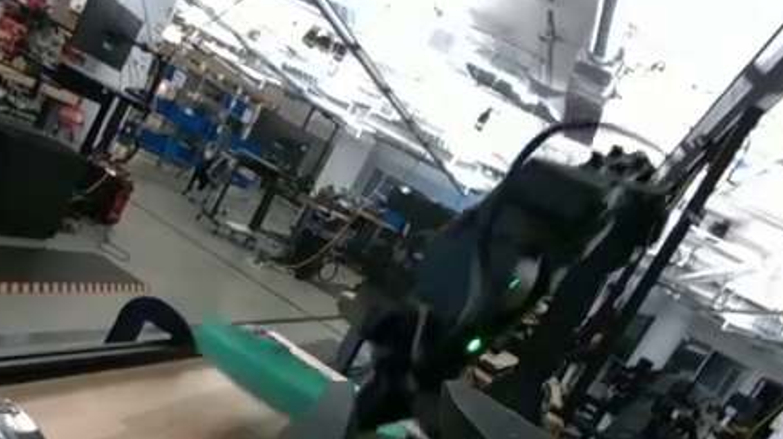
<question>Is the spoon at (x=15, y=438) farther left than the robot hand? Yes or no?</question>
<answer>Yes.</answer>
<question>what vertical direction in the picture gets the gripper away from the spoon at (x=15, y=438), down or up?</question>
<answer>Up.</answer>
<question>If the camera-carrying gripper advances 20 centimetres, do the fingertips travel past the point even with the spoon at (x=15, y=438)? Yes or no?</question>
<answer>No.</answer>
